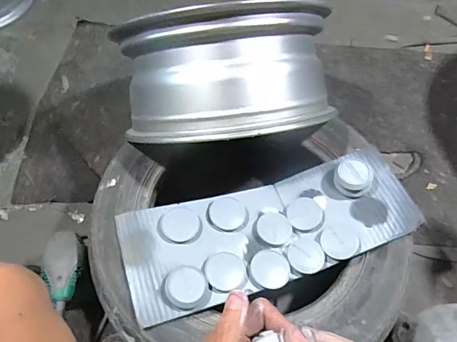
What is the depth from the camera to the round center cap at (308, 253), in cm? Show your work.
Opposite edges: (286, 255), (325, 255)
Actual size parallel to the image plane ≈ 6.1 cm
Size in pixels = 325 − 286 = 39 px
Focal length ≈ 380 px
Distance = focal length × actual size / size in pixels = 380 × 6.1 / 39 = 59.4 cm
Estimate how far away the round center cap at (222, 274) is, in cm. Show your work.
Opposite edges: (204, 271), (246, 271)
Actual size parallel to the image plane ≈ 6.4 cm
Size in pixels = 246 − 204 = 42 px
Distance = focal length × actual size / size in pixels = 380 × 6.4 / 42 = 57.9 cm
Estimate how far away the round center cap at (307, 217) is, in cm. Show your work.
Opposite edges: (286, 214), (323, 214)
Actual size parallel to the image plane ≈ 6.3 cm
Size in pixels = 323 − 286 = 37 px
Distance = focal length × actual size / size in pixels = 380 × 6.3 / 37 = 64.7 cm
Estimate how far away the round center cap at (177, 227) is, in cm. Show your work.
Opposite edges: (157, 226), (201, 226)
Actual size parallel to the image plane ≈ 6.9 cm
Size in pixels = 201 − 157 = 44 px
Distance = focal length × actual size / size in pixels = 380 × 6.9 / 44 = 59.6 cm
